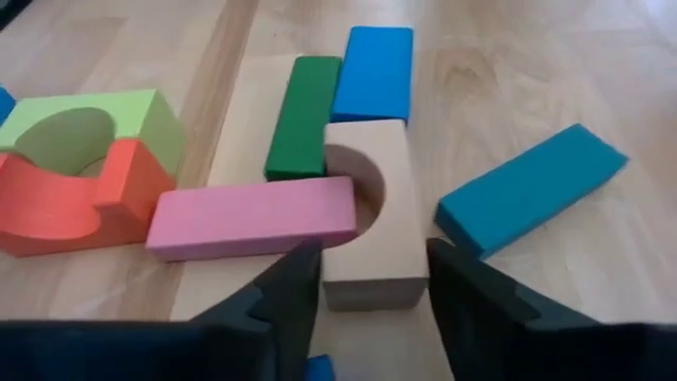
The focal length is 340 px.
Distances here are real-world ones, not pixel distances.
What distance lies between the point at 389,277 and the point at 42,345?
2.87 inches

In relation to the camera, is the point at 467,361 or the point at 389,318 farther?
the point at 389,318

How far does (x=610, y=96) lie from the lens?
165mm

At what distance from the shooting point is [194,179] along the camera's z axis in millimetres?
154

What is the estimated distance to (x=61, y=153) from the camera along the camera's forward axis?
148 millimetres

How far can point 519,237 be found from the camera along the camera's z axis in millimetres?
125

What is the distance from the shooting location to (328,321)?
115 mm

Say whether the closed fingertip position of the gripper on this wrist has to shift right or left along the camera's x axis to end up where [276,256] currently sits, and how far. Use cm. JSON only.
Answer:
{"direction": "left", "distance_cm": 3.5}

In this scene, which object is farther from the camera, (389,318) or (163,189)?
(163,189)

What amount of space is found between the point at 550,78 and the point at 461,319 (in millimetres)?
152

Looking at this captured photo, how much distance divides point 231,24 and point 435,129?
0.517 ft

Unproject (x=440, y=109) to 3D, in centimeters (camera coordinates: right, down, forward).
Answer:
(4.9, -4.0, 16.8)

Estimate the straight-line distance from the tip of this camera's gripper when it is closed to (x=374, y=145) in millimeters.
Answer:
36

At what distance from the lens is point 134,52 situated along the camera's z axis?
8.51 inches

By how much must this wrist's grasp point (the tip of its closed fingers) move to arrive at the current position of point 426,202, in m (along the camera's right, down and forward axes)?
(0.024, -0.014, 0.030)

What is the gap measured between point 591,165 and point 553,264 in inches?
1.59

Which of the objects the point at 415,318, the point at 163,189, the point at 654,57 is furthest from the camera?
the point at 654,57

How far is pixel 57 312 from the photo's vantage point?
0.123m

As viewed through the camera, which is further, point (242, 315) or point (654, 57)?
point (654, 57)

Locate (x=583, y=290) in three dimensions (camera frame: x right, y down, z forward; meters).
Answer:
(0.082, 0.034, 0.115)

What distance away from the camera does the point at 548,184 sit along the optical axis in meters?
0.124

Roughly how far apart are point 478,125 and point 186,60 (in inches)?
6.76

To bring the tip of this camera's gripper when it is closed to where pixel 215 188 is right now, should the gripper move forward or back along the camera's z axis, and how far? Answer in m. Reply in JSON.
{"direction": "forward", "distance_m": 0.022}

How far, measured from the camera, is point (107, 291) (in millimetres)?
126

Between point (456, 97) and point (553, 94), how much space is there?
0.047 metres

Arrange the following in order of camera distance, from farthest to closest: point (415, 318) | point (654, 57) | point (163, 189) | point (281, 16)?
point (281, 16) → point (654, 57) → point (163, 189) → point (415, 318)

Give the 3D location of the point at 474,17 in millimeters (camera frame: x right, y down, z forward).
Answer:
(83, -108, 212)
